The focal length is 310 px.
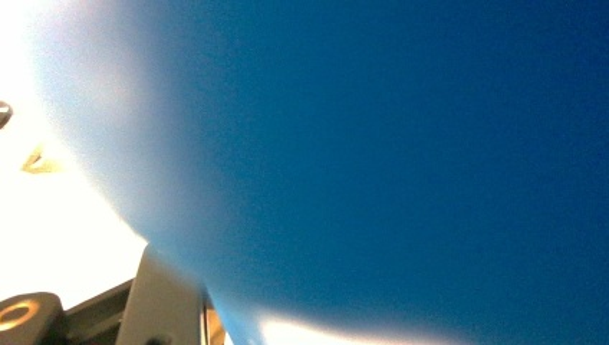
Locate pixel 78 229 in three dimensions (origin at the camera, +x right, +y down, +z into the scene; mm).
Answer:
(-246, 62, 337)

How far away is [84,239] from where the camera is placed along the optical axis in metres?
0.327

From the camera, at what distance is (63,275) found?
0.956 feet

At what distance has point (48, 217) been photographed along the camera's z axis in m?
0.345

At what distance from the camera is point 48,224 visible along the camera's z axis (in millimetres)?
338

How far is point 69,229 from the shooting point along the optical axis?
336 mm

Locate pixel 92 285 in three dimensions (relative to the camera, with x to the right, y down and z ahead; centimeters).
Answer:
(-19.7, 10.6, 28.9)

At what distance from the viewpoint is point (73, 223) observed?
13.47 inches

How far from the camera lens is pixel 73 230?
13.17 inches

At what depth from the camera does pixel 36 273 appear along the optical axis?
0.293 metres

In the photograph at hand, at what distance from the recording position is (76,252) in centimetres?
31.4
